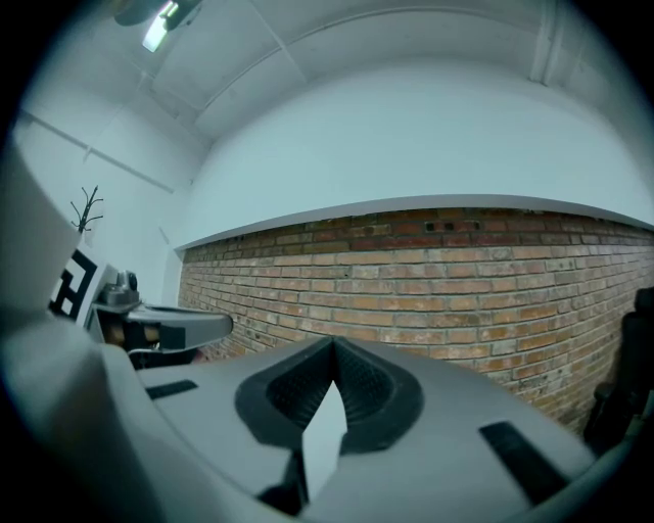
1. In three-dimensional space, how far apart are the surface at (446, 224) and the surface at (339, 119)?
79.4 centimeters
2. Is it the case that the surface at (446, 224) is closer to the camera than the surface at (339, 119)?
yep
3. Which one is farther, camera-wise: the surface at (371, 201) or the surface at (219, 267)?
the surface at (219, 267)
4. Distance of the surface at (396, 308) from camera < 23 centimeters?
nope
